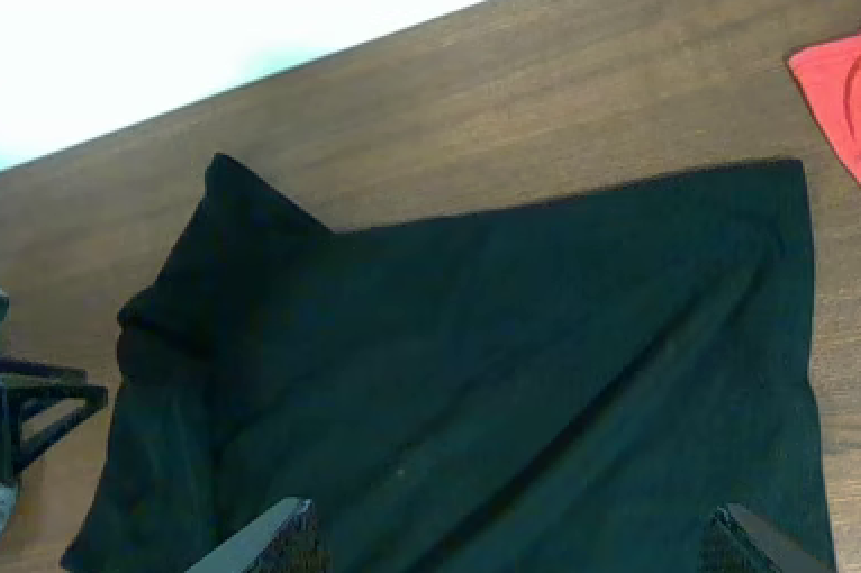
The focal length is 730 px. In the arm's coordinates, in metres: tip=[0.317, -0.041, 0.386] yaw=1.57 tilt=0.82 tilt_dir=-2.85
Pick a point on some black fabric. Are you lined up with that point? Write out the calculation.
Black fabric: at (506, 376)
Where the gripper would land if it went straight down: (699, 537)
Error right in the picture ≈ -0.124 m
Error up in the picture ≈ 0.107 m
Picture right, in the arm's axes = (cos(yaw), sin(yaw)) = (cos(1.57), sin(1.57)) = (0.001, 1.000)
Picture up, in the arm's axes = (-sin(yaw), cos(yaw)) = (-1.000, 0.001)
Move = error right × picture right + error up × picture up = -0.124 × (0.001, 1.000) + 0.107 × (-1.000, 0.001) = (-0.107, -0.124) m
Goal = tip + move = (0.317, -0.041) + (-0.107, -0.124) = (0.210, -0.165) m
Length of the move = √((-0.107)² + (-0.124)²) = 0.164 m
Lined up (within 0.02 m)? 0.164 ≥ 0.02, so no
